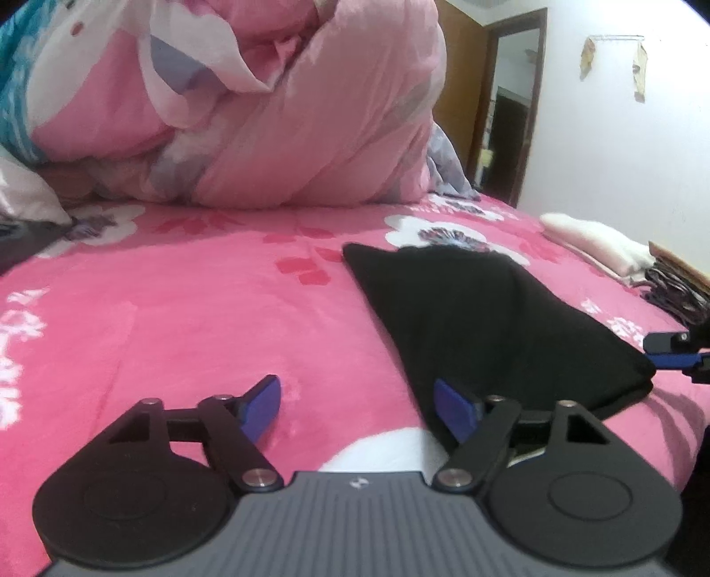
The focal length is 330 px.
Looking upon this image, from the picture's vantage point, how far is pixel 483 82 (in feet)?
7.514

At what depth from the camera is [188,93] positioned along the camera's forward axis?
30.2 centimetres

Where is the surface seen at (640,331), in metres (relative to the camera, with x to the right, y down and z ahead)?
(0.352, 0.035, 0.298)

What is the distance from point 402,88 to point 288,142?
18.9 centimetres

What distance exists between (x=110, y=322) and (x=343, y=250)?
24.9 cm

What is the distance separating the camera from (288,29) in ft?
1.043

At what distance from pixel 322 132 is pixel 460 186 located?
771 mm

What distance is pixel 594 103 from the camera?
4.183 ft

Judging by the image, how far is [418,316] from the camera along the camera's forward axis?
25.0 cm

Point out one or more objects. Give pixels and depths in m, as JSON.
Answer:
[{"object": "black garment", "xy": [488, 328], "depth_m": 0.235}, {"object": "bright pink flowered bedspread", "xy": [199, 320], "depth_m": 0.220}, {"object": "bunched pink quilt", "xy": [275, 111], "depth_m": 0.365}]

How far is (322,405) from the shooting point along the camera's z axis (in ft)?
0.551

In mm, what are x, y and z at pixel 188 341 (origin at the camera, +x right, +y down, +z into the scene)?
(-109, 25, 195)

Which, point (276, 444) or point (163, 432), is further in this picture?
point (276, 444)

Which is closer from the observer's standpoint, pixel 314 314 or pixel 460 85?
pixel 314 314

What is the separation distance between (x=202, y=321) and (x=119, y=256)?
0.186 m

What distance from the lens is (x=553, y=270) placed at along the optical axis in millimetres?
487

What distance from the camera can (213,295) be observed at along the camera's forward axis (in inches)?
10.08

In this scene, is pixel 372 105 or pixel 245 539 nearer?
pixel 245 539
